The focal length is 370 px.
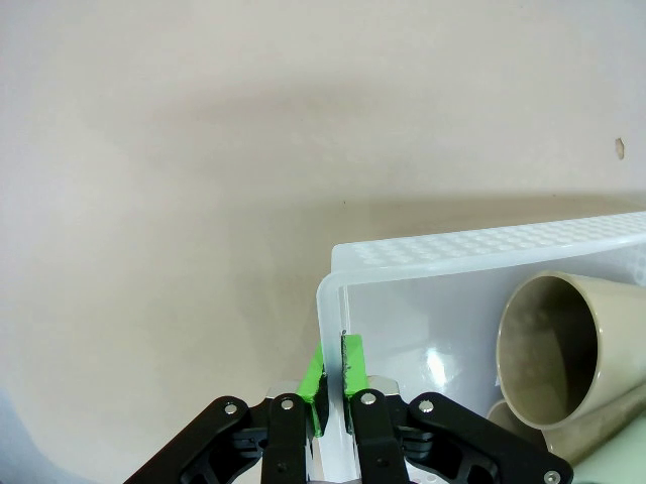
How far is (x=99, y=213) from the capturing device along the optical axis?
215 millimetres

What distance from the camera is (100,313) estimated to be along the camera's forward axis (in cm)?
23.8

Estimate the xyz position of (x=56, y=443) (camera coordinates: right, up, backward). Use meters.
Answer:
(-0.308, -0.227, -0.297)

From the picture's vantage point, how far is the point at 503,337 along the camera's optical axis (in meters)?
0.205

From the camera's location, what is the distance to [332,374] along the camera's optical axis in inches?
5.12

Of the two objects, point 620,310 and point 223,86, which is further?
point 223,86

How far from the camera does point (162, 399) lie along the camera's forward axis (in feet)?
0.848

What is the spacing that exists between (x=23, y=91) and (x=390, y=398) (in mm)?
307

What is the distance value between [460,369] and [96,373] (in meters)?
0.288

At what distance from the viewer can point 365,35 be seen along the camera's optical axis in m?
0.180

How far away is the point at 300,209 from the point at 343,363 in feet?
0.351

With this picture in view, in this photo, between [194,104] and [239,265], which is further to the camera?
[239,265]

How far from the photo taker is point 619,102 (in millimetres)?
179

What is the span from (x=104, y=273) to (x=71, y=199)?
0.059 meters

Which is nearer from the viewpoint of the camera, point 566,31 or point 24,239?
point 566,31

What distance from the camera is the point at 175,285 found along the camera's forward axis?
228 millimetres

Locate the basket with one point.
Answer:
(485, 243)

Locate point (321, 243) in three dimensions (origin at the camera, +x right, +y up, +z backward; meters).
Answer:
(0.000, 0.002, -0.216)
